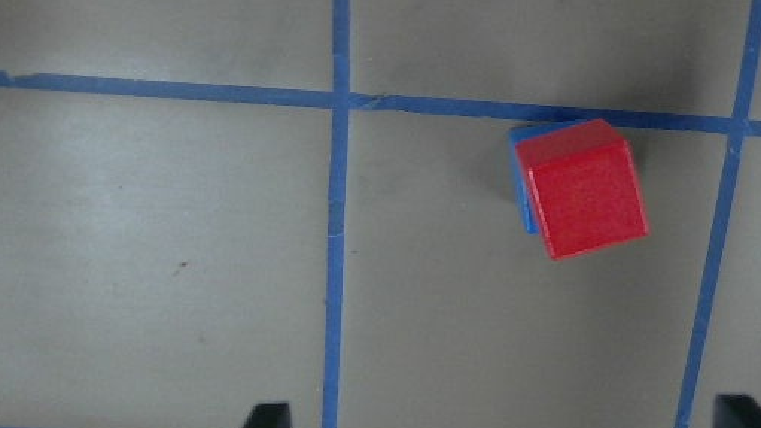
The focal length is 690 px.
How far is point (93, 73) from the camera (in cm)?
39.5
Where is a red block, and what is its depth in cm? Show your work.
Location: (578, 167)
Endpoints: (567, 129), (600, 247)
Span in pixels = sqrt((600 - 567)^2 + (247 - 129)^2) = 123 px
Physical span: about 6.2 cm
Distance = focal length * physical span / span in pixels = 690 * 6.2 / 123 = 34.8 cm
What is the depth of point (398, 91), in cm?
40.3
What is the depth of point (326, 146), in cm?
41.1
